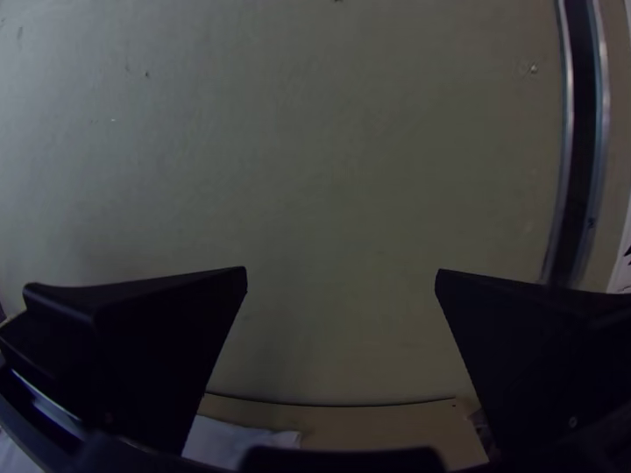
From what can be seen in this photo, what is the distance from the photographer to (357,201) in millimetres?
393

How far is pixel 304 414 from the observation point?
47.2cm

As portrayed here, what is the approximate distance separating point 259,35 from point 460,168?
33.0 centimetres

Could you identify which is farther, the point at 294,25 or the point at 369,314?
the point at 369,314

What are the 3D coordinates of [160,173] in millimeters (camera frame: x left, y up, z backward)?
(232, 86, -400)

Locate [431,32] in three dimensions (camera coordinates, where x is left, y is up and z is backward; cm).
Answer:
(-15.3, 27.1, -31.4)

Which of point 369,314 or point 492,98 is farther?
point 369,314

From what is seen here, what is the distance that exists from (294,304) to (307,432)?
233 millimetres

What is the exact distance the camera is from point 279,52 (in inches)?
13.31

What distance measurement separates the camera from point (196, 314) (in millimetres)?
78

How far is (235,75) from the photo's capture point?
0.35 meters

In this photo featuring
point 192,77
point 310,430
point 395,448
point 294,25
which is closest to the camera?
point 294,25

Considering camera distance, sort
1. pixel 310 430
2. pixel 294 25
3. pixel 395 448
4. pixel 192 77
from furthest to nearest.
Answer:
pixel 310 430
pixel 395 448
pixel 192 77
pixel 294 25

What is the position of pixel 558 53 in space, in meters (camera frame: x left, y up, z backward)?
(-0.388, 0.282, -0.295)

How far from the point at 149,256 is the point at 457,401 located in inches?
23.89

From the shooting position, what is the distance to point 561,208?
1.220ft

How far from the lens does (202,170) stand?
39.4 cm

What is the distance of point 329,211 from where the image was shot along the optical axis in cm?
40.0

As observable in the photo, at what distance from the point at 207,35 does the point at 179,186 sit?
221 millimetres

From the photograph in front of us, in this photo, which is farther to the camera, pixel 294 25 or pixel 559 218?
pixel 559 218

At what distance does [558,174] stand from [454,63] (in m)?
0.25

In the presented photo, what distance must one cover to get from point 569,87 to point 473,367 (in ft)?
1.66

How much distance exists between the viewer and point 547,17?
0.906 feet
